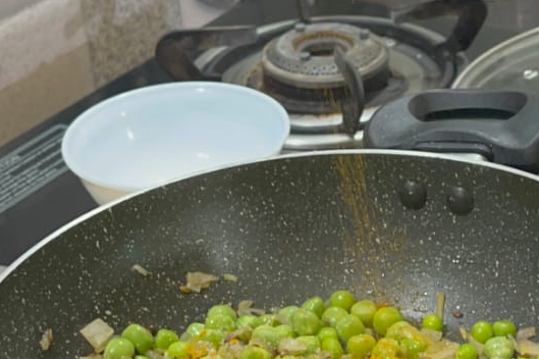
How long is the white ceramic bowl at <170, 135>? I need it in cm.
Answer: 11.3 cm
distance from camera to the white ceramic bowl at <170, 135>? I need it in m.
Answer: 0.901 m
